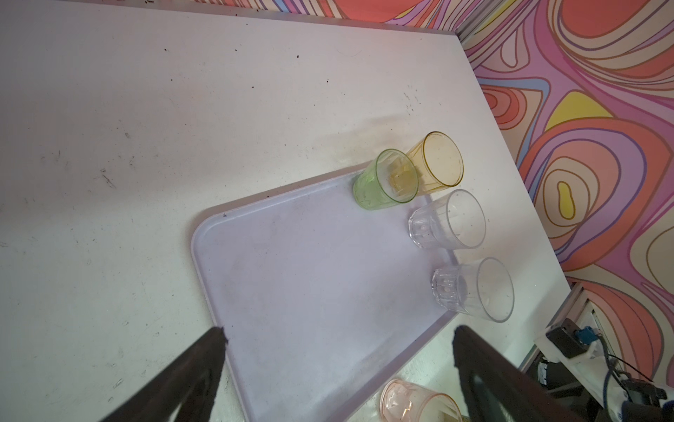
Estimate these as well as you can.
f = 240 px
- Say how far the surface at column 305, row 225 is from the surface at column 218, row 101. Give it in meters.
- 0.197 m
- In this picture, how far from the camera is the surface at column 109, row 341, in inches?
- 8.6 in
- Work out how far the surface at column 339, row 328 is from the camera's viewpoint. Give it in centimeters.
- 31.4 cm
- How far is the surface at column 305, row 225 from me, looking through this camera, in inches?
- 12.9 in
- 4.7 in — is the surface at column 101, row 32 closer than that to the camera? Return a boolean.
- False
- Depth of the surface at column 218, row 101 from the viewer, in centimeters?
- 31.8 cm
